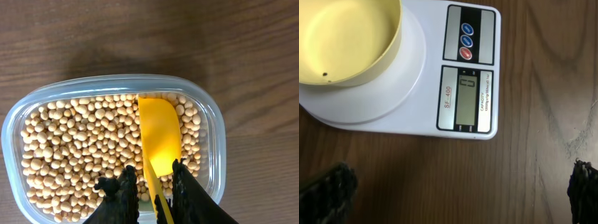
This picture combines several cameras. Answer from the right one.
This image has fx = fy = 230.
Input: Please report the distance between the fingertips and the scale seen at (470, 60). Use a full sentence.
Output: The separation between the fingertips and the scale seen at (470, 60) measures 7 in.
